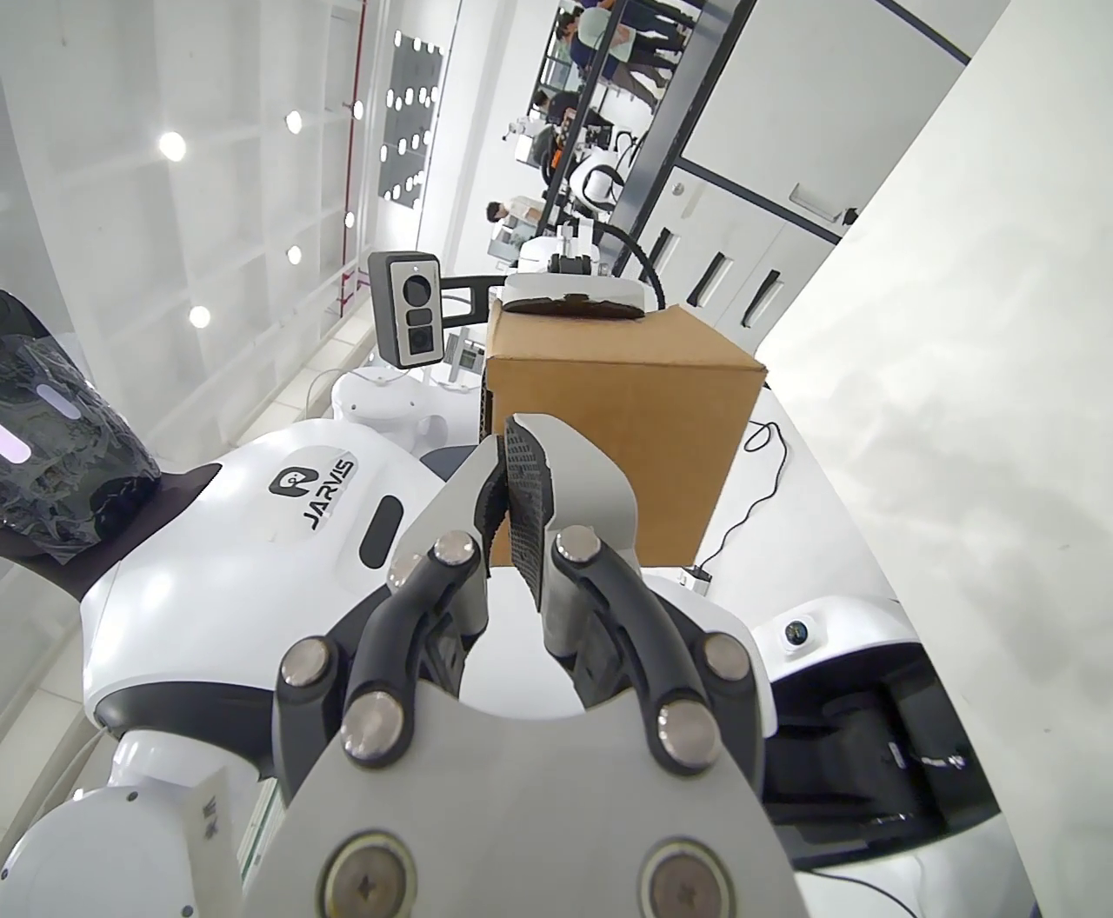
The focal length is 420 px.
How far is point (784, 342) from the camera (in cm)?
65.5
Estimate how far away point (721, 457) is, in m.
0.137
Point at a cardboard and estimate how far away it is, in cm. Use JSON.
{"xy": [658, 390], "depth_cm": 12.5}
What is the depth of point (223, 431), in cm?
492.1
